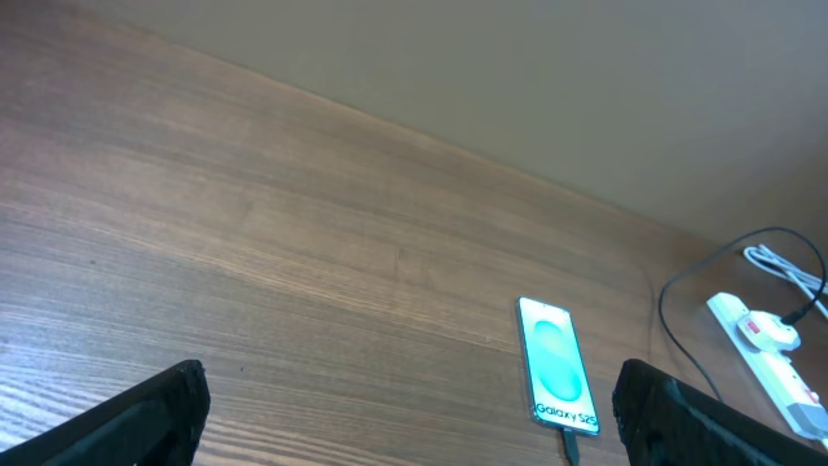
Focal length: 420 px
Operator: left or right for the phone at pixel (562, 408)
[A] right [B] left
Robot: A
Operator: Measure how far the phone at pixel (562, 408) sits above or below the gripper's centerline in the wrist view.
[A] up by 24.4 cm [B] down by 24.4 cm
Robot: B
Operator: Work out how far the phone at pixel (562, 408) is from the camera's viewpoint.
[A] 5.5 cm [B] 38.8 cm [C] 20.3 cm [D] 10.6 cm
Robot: B
